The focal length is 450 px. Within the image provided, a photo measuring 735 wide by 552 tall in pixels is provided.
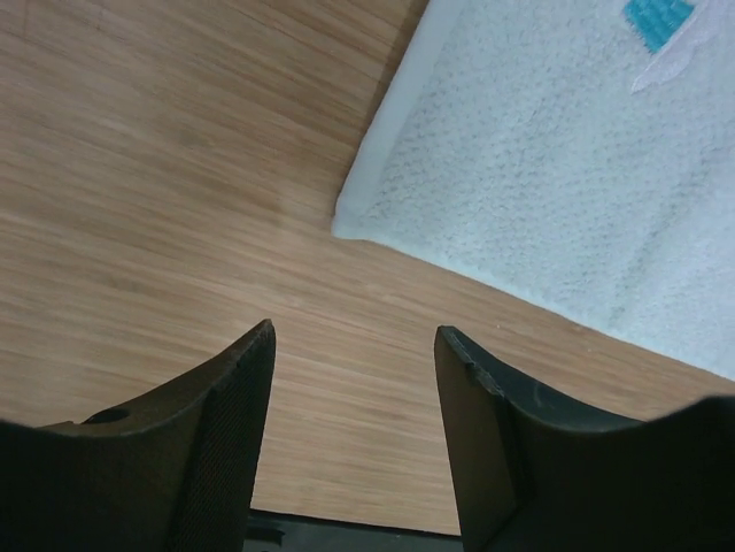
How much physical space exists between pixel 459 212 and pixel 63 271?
6.22 inches

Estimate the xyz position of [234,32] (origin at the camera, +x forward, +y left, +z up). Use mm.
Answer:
(135, 41, 74)

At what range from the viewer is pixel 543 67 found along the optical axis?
152mm

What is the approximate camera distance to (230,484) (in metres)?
0.10

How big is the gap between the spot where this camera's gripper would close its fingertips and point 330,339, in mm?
65

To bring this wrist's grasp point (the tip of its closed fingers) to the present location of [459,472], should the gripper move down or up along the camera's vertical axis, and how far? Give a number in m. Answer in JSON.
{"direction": "down", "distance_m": 0.031}

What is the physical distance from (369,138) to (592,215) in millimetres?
101

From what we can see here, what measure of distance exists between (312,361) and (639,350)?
17.6cm

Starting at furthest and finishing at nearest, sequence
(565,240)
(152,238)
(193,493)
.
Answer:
(565,240)
(152,238)
(193,493)

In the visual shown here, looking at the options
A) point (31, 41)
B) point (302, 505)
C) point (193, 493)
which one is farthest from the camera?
point (302, 505)

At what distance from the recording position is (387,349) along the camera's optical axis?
220 millimetres

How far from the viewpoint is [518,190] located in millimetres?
178

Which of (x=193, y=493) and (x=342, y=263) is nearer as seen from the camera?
(x=193, y=493)

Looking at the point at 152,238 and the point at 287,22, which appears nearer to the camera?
the point at 287,22

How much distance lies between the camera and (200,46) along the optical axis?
0.448 feet

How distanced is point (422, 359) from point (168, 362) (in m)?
0.12

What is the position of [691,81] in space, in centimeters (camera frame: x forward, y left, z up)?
(16.0, -11.6, 7.1)

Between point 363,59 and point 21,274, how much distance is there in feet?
0.50

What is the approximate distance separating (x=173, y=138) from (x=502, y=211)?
12.6 centimetres

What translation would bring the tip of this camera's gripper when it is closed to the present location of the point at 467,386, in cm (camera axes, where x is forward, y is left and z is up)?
(-4.4, -2.7, -0.7)

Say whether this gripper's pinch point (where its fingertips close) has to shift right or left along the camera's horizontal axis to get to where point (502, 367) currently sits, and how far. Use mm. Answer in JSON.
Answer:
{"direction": "right", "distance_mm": 35}

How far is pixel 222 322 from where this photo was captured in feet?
0.65

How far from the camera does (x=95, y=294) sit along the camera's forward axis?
0.18 meters

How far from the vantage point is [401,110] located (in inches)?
6.08

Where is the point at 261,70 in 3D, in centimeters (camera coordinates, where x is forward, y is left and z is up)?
(14.2, 3.4, 6.6)

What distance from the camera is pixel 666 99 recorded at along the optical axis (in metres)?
0.16

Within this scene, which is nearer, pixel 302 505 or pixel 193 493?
pixel 193 493
